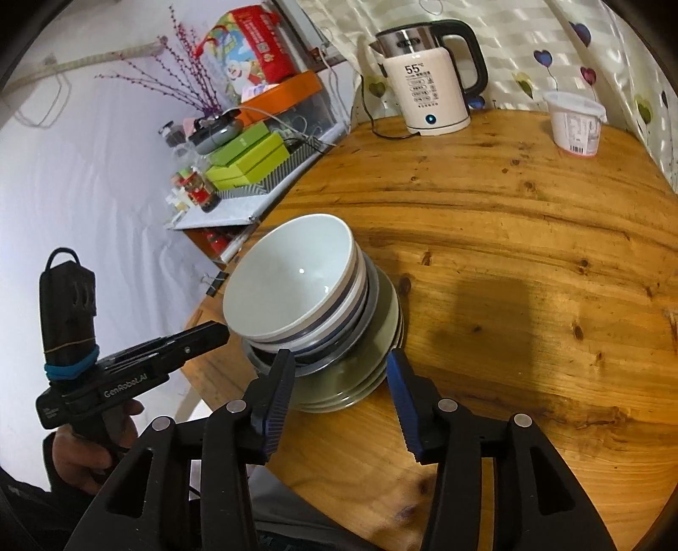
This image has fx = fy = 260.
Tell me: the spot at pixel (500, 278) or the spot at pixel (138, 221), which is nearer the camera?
The spot at pixel (500, 278).
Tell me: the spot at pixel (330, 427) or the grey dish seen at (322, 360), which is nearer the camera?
The grey dish seen at (322, 360).
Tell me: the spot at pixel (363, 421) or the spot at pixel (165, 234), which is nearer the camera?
The spot at pixel (363, 421).
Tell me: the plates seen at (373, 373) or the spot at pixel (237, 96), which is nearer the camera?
The plates seen at (373, 373).
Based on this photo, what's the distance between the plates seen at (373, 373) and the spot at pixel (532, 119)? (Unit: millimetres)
Approximately 595 mm.
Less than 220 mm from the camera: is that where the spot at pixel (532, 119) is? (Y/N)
N.
